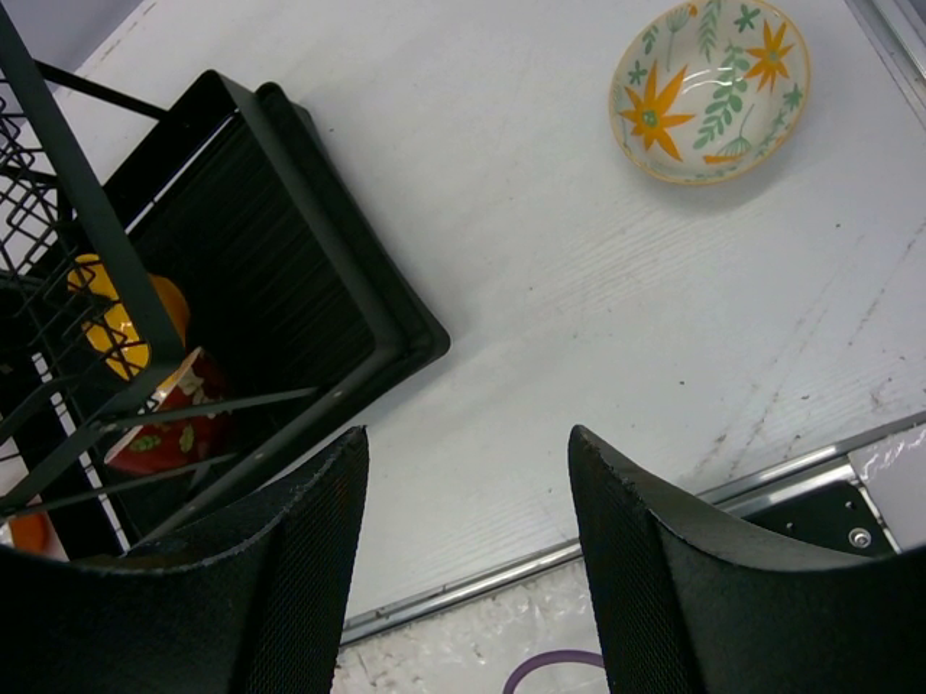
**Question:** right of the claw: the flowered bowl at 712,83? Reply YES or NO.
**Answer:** YES.

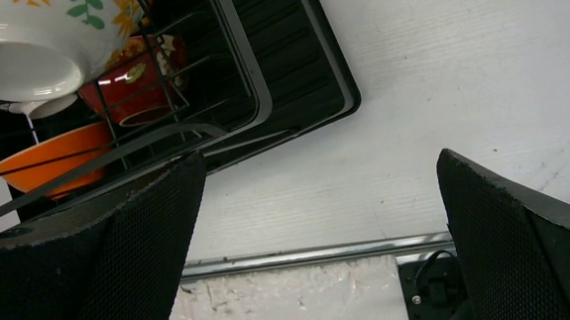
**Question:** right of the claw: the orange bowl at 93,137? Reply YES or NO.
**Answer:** NO.

